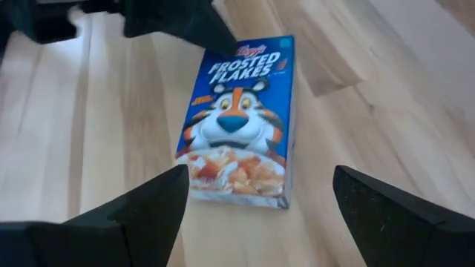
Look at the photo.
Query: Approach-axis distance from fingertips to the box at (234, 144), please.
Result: Looks like 43mm.
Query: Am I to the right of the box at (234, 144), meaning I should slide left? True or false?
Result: true
